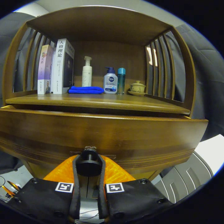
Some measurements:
### Kindly provide the distance between pixel (78, 78) and the blue cloth at (85, 89).
(a) 12.1 centimetres
(b) 8.1 centimetres
(c) 18.2 centimetres
c

### Is the distance from the camera to the blue cloth at (85, 89) smaller than the distance from the camera to pixel (121, 135)?
(a) Yes
(b) No
b

### pixel (120, 137) further than 20 centimetres from cam
(a) No
(b) Yes
a

